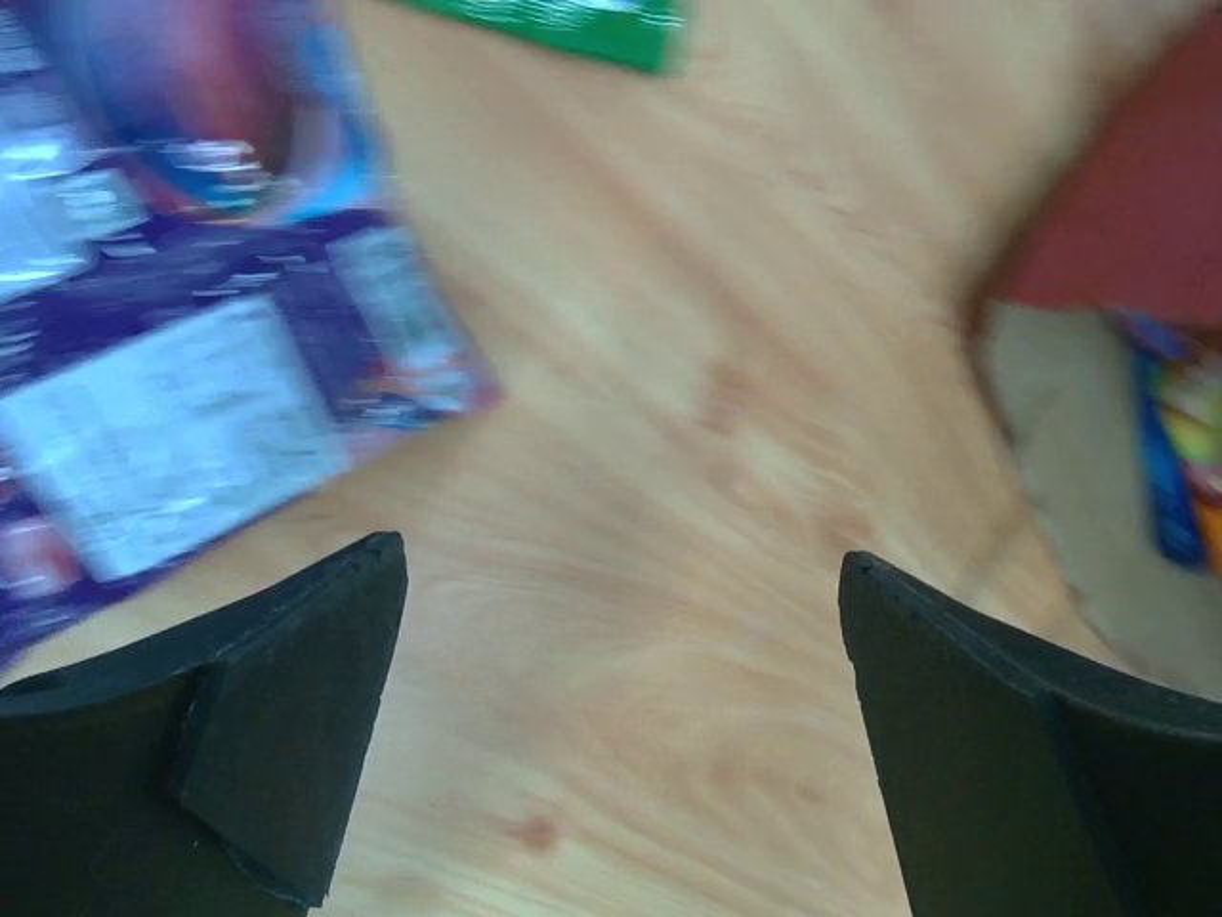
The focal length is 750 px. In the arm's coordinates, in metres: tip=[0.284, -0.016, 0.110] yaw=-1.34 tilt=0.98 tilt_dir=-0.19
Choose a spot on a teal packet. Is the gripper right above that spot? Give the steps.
Teal packet: pixel (631, 33)
Spot straight below the gripper: (460, 516)
Offset right in the picture ≈ 0.044 m
Offset up in the picture ≈ 0.153 m
Picture right, in the arm's axes = (cos(yaw), sin(yaw)) = (cos(-1.34), sin(-1.34)) = (0.229, -0.973)
Picture up, in the arm's axes = (-sin(yaw), cos(yaw)) = (0.973, 0.229)
Move = offset right × picture right + offset up × picture up = 0.044 × (0.229, -0.973) + 0.153 × (0.973, 0.229) = (0.159, -0.008) m
Goal = tip + move = (0.284, -0.016) + (0.159, -0.008) = (0.443, -0.024) m
Length of the move = √(0.159² + (-0.008)²) = 0.159 m
Lined up (within 0.02 m)? 0.159 ≥ 0.02, so no
